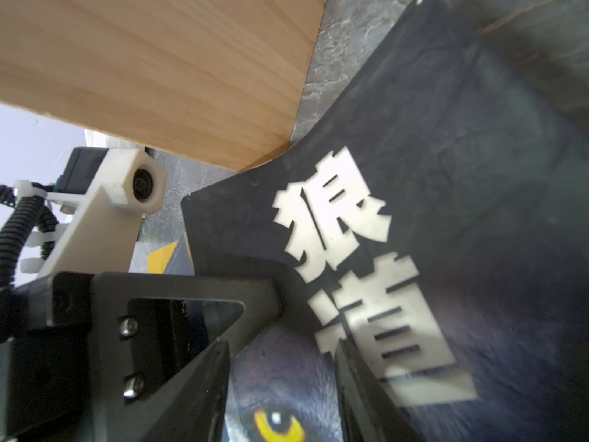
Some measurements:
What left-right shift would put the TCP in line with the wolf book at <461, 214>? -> 6.4 centimeters to the right to line up with the wolf book at <461, 214>.
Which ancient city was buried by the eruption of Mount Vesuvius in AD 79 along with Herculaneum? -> Pompeii was buried by the eruption along with Herculaneum.
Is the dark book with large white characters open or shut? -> The book is shut, with its cover showing.
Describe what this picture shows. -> A black gripper is over a dark book with large white Chinese characters and a yellow eye on its cover, beside a pale wooden object on a grey surface, with a white mechanical part in the background.
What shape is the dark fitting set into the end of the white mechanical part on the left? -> Round
